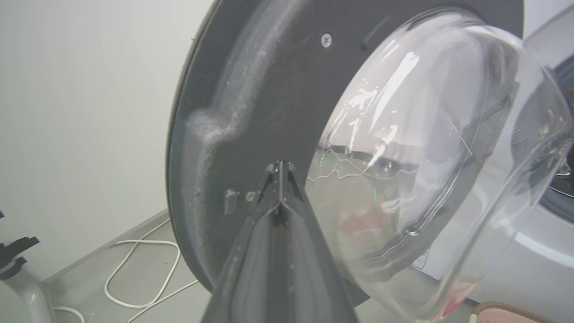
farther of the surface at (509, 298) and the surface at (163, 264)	The surface at (163, 264).
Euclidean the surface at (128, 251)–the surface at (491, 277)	1073 millimetres.
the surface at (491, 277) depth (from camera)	467 millimetres.
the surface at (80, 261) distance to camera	734 millimetres.
